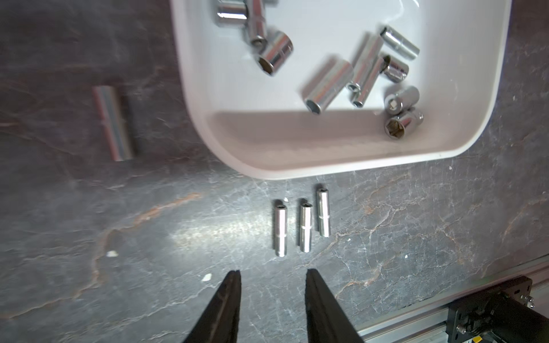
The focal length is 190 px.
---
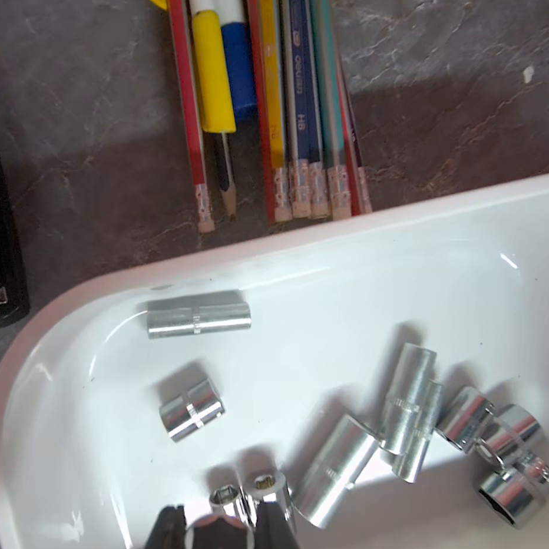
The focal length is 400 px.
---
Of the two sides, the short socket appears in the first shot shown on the right.
